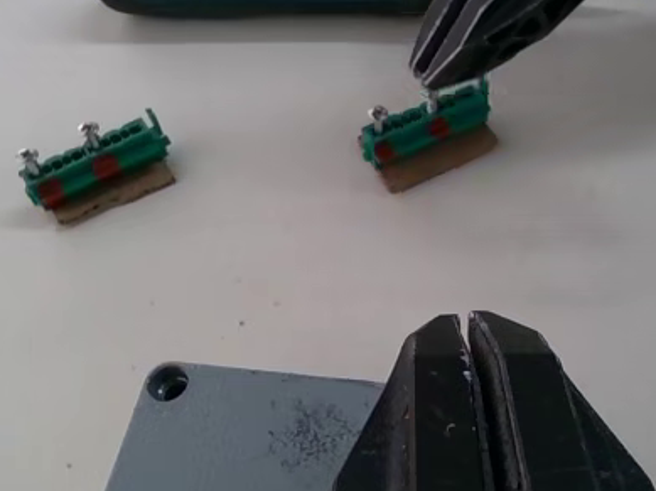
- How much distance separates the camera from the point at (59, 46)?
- 11.7in, roughly.
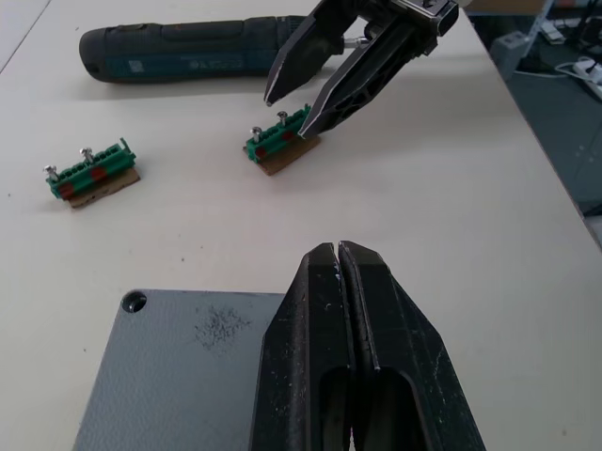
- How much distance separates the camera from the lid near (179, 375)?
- 4.2in, roughly.
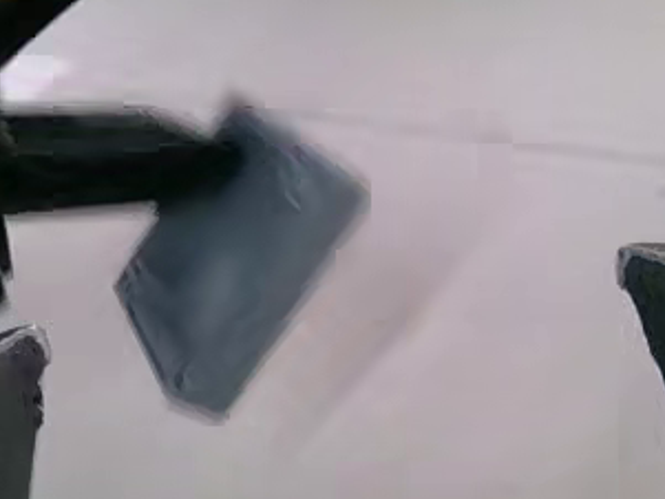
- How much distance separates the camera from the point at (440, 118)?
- 14.4in, roughly.
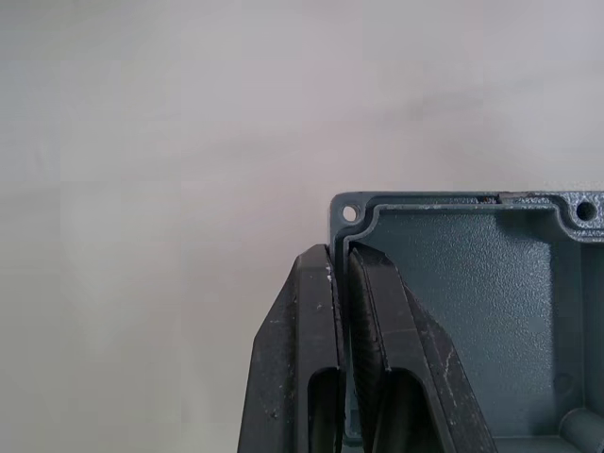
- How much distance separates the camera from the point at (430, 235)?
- 4.0in, roughly.
